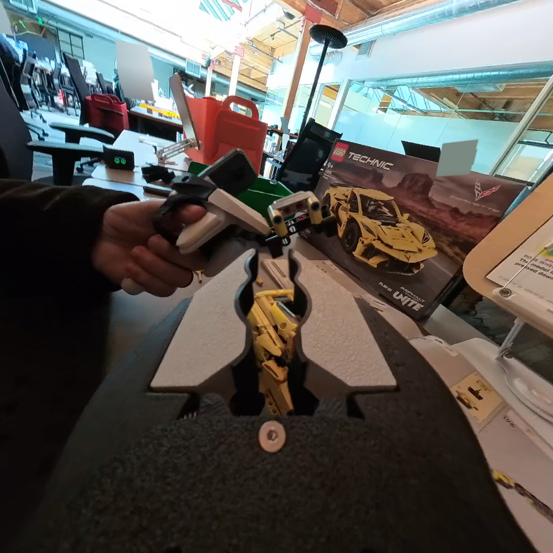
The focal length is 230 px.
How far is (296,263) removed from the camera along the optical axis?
0.119 metres

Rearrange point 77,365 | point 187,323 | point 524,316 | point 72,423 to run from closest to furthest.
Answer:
point 187,323
point 72,423
point 77,365
point 524,316

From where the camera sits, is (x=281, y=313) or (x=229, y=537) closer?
(x=229, y=537)

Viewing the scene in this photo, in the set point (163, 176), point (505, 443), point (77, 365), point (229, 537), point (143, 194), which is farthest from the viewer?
point (163, 176)

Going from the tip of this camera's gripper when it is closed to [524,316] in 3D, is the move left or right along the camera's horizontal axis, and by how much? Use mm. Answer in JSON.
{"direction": "right", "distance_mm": 318}

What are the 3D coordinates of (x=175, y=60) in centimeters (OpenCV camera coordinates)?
(-204.7, -439.0, 470.5)

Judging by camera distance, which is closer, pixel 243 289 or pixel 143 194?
pixel 243 289

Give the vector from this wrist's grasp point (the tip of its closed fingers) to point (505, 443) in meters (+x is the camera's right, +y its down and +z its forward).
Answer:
(0.261, 0.205, 0.112)

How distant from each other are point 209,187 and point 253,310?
5.64 inches

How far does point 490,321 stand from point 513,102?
126.22 inches

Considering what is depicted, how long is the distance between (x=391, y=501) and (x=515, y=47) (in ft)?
15.495

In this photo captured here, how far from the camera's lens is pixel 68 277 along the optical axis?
0.253 metres

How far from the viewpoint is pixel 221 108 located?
3.100 feet

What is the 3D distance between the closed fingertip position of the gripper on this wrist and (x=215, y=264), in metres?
0.077

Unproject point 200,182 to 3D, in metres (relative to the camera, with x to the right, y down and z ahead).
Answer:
(-0.064, -0.079, 0.194)

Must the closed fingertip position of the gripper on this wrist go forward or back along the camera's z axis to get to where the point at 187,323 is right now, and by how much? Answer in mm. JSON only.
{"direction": "back", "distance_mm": 69}

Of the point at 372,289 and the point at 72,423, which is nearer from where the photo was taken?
the point at 72,423

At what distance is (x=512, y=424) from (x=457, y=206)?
1.048ft

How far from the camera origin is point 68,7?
12.971 ft

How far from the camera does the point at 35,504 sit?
0.416 feet

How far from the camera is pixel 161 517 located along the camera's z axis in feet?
0.130

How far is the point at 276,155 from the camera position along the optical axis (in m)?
3.624

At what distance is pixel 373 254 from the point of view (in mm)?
509

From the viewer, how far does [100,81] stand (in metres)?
2.929

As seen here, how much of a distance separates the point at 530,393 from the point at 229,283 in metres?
0.494

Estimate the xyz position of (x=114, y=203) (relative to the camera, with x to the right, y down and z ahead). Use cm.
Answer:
(-17.1, -7.6, 24.4)

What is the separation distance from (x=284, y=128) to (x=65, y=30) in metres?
4.471
